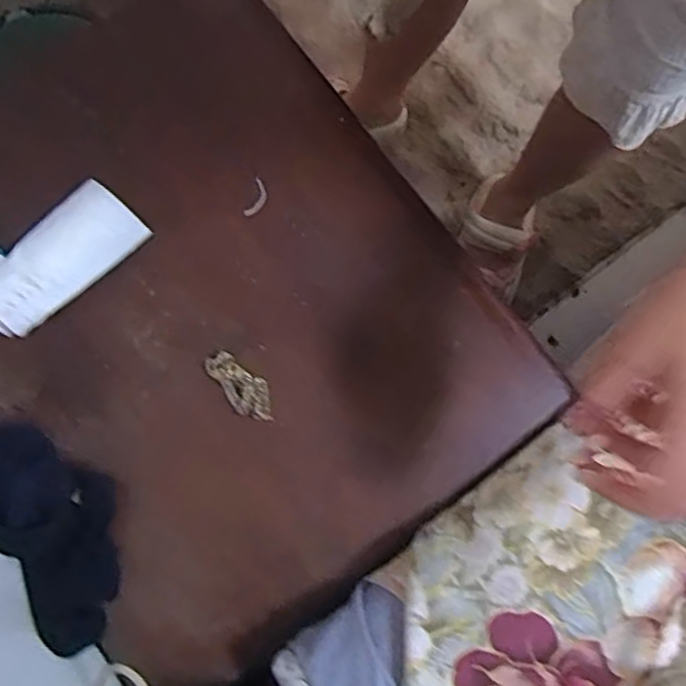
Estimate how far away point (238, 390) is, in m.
0.496
